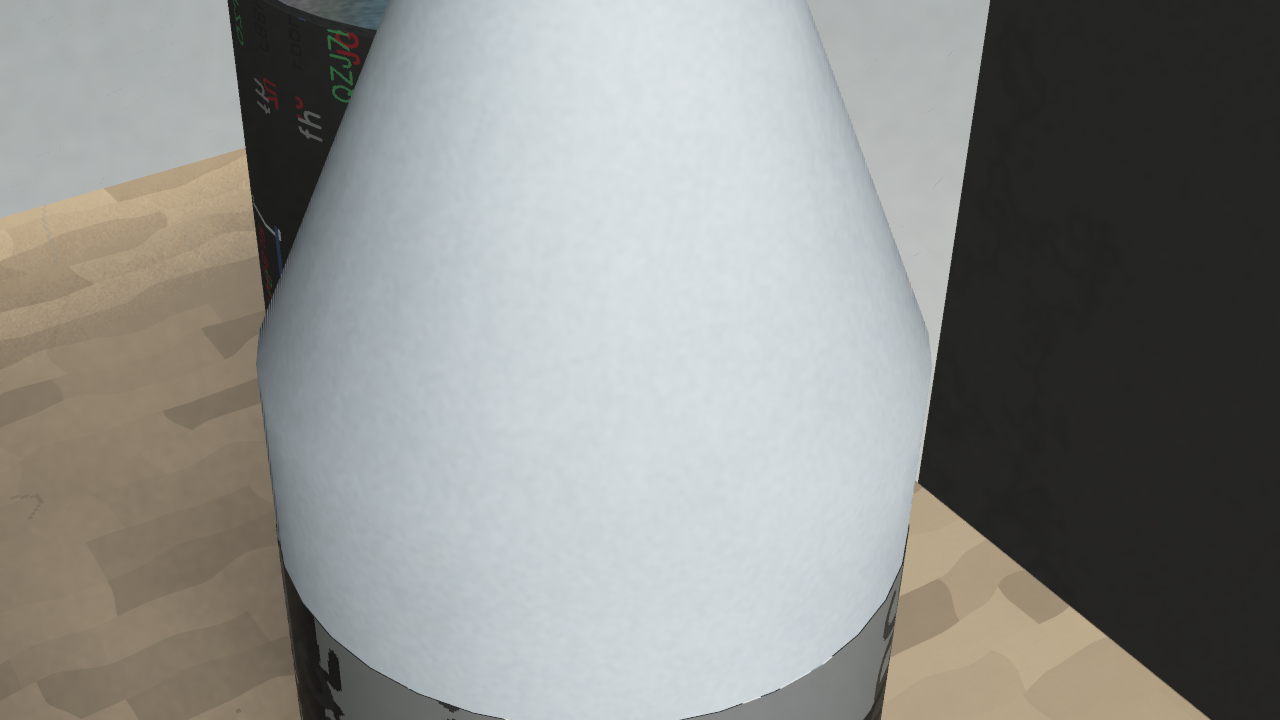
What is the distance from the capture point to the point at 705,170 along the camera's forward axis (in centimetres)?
12.2

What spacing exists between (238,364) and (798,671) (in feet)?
0.746

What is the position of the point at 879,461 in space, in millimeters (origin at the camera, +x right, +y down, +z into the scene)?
(18, 8, 135)

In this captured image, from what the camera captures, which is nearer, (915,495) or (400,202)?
(400,202)

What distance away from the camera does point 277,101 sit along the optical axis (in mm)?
217

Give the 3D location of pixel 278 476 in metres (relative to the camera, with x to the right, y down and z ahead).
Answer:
(-0.029, 0.009, 0.142)

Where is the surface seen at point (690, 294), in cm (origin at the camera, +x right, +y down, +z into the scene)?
(0.3, -0.4, 12.3)

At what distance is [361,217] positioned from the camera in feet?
0.422

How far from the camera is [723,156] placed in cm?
12.2

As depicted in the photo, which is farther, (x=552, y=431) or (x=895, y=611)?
(x=895, y=611)

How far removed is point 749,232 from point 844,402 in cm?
1.6

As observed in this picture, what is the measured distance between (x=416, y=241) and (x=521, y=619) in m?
0.029

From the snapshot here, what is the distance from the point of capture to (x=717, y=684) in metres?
0.136

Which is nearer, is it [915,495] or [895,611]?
[895,611]

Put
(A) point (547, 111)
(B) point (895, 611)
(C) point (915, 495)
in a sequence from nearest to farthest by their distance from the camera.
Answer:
1. (A) point (547, 111)
2. (B) point (895, 611)
3. (C) point (915, 495)

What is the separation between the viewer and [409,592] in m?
0.133

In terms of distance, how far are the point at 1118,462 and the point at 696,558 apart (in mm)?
478

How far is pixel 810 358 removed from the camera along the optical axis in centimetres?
12.9

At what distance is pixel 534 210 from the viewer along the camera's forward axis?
121 millimetres

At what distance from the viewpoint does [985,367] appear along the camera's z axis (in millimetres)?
621

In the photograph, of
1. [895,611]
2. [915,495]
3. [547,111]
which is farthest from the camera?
[915,495]

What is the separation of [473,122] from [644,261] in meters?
0.015
